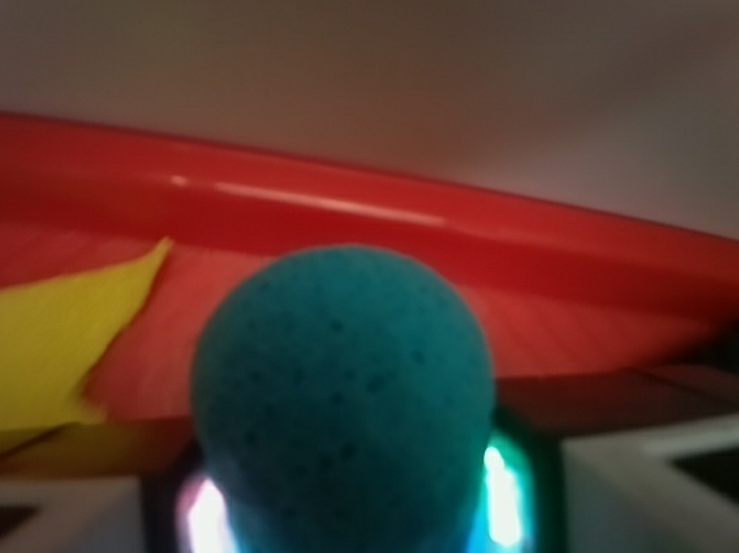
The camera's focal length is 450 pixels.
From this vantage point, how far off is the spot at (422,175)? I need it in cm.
11.1 cm or so.
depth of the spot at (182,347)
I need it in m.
It's about 0.101 m away.
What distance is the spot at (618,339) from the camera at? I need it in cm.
Roughly 12.7 cm.
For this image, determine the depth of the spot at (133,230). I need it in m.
Roughly 0.104 m.
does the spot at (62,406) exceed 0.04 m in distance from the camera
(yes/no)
Yes.
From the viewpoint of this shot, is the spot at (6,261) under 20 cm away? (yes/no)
Yes.
